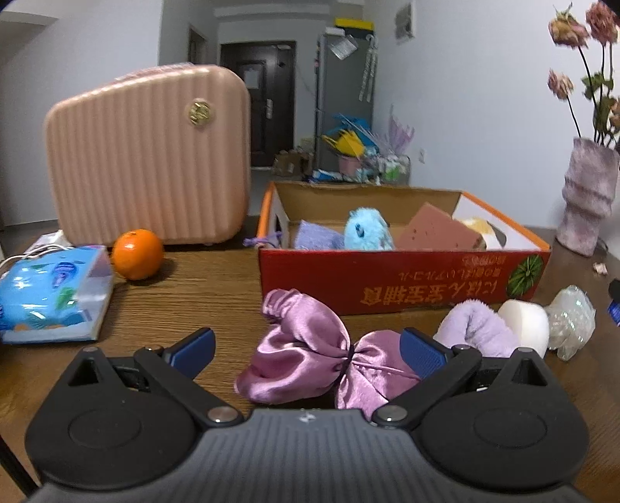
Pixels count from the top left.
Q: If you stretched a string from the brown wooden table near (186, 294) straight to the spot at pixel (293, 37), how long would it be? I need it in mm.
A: 4675mm
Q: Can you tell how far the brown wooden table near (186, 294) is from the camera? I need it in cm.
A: 28.6cm
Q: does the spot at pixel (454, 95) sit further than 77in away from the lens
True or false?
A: False
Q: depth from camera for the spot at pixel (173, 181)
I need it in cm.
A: 31.7cm
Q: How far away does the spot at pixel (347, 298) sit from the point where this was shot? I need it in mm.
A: 253mm
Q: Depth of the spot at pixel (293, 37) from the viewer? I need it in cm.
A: 346.9cm
